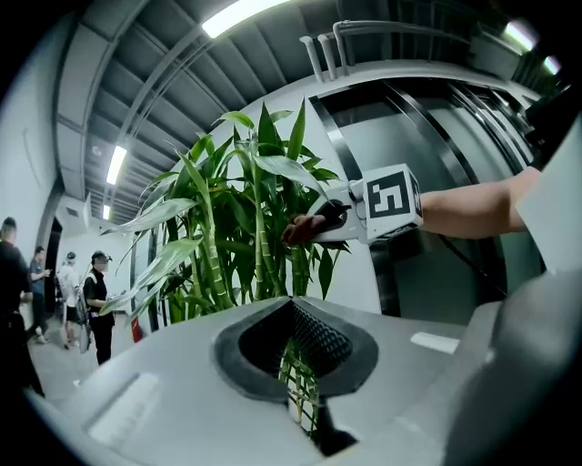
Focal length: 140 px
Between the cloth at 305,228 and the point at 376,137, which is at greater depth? point at 376,137
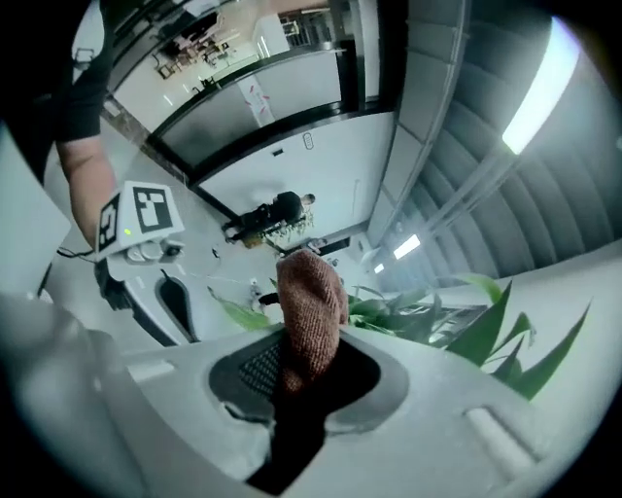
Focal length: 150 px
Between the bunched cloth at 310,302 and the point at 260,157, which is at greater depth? point at 260,157
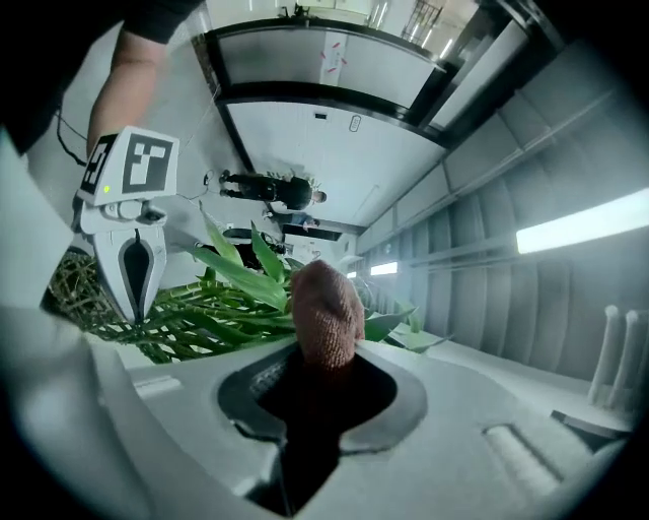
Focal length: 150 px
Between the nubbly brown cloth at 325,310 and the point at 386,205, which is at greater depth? point at 386,205
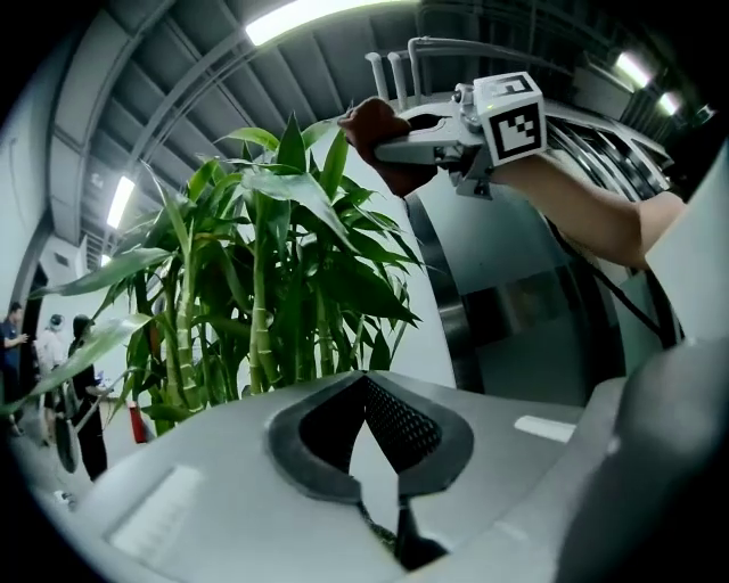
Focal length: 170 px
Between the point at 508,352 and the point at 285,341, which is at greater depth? point at 508,352
